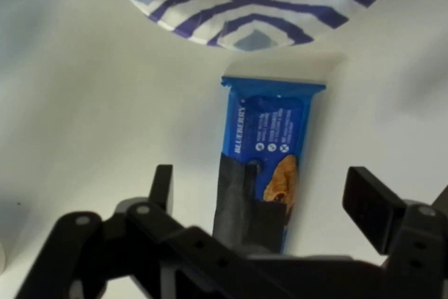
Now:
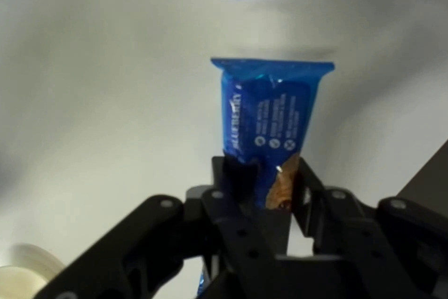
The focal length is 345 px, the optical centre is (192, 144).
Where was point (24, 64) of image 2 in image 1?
[51, 116]
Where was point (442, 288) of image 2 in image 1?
on the gripper
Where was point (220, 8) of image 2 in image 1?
[231, 53]
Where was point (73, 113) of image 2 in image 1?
[98, 158]
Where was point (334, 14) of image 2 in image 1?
[342, 50]
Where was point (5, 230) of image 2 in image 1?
hidden
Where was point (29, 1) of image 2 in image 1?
[53, 60]
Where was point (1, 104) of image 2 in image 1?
[31, 154]
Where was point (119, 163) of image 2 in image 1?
hidden
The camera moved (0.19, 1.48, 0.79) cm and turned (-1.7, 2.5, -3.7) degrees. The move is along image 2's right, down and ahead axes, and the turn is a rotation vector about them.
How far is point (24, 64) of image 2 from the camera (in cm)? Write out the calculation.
Same point in image 1: (51, 116)
Lens distortion: small
Corrected for the turn = (51, 116) rotated by (1.7, -2.5, 3.7) degrees = (35, 95)
Shift in y = 95 − 64 = 31 px
Pixels from centre = 95 − 144 = -49 px
Depth = (focal length × move down − pixels from centre × move ahead) ÷ shift = (345 × 1.48 − (-49) × 0.79) ÷ 31 = (510.6 − (-38.71)) ÷ 31 = 549.31 ÷ 31 = 17.7 cm
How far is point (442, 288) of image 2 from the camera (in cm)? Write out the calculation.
Same point in image 1: it moves with the camera, so can't triangulate
Estimated depth ≈ 10.4 cm
